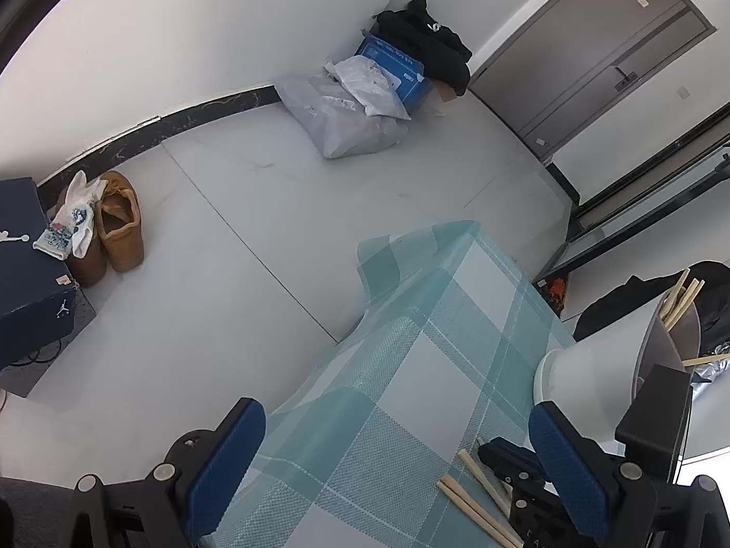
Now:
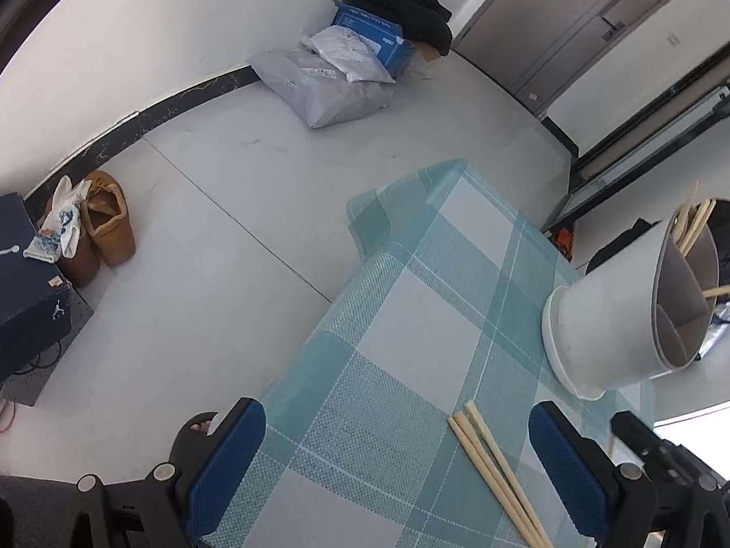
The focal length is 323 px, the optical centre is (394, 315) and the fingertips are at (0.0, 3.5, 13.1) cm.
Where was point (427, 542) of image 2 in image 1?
out of view
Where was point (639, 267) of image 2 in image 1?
[625, 341]
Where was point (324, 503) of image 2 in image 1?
[339, 534]
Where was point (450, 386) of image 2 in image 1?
[452, 439]
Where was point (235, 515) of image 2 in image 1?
[264, 542]
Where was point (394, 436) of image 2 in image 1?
[402, 480]
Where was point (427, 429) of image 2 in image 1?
[430, 475]
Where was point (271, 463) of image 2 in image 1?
[299, 499]
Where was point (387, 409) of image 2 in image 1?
[398, 457]
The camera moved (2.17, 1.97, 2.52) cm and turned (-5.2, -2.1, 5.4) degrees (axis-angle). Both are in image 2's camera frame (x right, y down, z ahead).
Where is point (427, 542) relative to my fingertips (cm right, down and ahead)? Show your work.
In image 1: out of view, so can't triangulate
Depth by eye ≈ 15.3 cm
Right of the camera ≈ 1.9 cm
Down from the camera ≈ 13.2 cm
From the fingertips = (right, down, depth) - fingertips = (1.9, 13.2, 15.3) - (0.0, 3.5, 13.1) = (1.9, 9.7, 2.2) cm
Would closing now pinch that exact spot? no
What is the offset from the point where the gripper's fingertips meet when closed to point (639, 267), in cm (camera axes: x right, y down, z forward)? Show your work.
In image 1: (625, 341)
Lens distortion: too large to triangulate
Depth by eye ≈ 18.3 cm
Right of the camera ≈ 17.8 cm
Down from the camera ≈ -3.5 cm
From the fingertips = (right, down, depth) - fingertips = (17.8, -3.5, 18.3) - (0.0, 3.5, 13.1) = (17.8, -7.0, 5.2) cm
Would closing now pinch that exact spot? no
